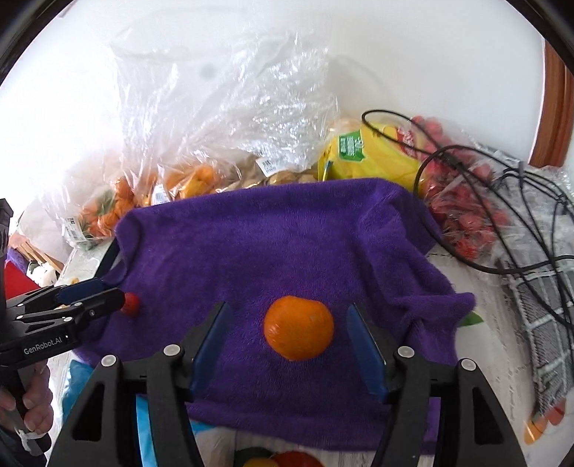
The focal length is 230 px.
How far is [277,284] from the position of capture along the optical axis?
0.621 feet

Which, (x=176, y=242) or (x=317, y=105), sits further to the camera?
(x=176, y=242)

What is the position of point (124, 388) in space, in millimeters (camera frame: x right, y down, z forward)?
(-58, 53, 52)

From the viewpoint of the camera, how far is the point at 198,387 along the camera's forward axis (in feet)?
0.201

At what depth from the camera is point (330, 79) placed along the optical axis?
0.806 feet

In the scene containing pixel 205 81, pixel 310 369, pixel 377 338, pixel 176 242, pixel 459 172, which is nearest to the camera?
pixel 377 338

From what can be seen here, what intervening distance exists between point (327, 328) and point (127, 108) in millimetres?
303

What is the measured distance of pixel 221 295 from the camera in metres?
0.193

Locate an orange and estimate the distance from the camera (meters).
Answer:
[298,327], 0.122 meters

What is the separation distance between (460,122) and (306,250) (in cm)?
32.0

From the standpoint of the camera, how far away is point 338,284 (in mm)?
176

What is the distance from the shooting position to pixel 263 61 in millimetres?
188

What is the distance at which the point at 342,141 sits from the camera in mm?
229

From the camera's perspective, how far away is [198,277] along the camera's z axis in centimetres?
21.2

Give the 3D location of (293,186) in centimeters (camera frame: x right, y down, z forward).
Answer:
(0.6, -4.7, 22.4)

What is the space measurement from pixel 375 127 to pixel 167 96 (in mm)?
244

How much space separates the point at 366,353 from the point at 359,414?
7.1cm

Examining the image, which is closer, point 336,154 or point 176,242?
point 336,154
